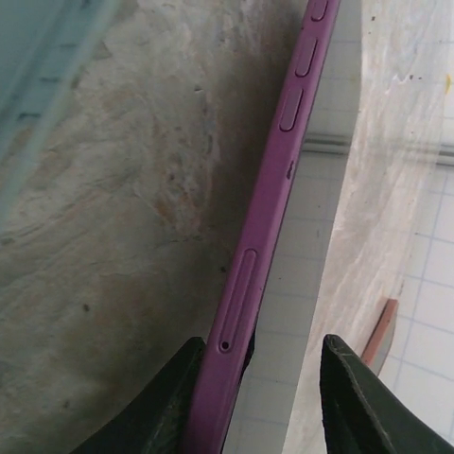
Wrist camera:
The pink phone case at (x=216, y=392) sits 0.067m from the camera.
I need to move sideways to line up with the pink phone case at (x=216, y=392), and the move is 0.009m left.
